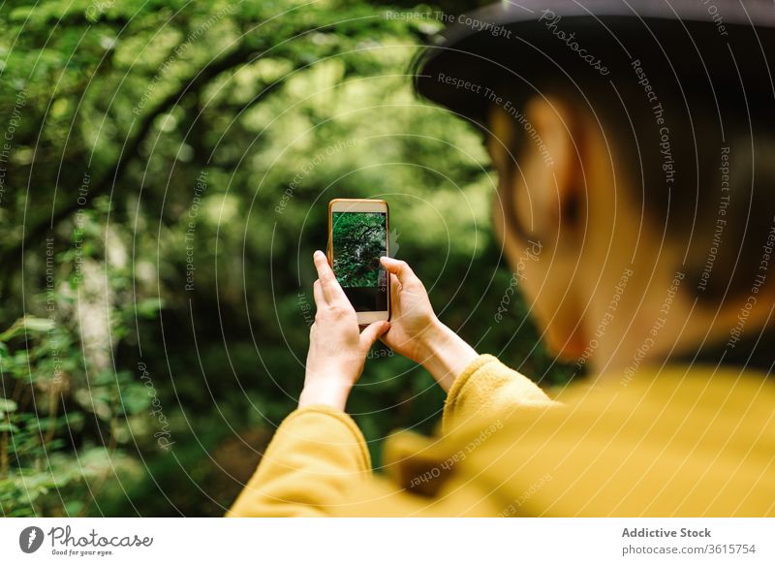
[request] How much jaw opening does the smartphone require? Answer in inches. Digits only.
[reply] 2.6
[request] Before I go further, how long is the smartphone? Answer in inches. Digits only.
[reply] 5.4
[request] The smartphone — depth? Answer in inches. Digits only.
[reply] 46.3
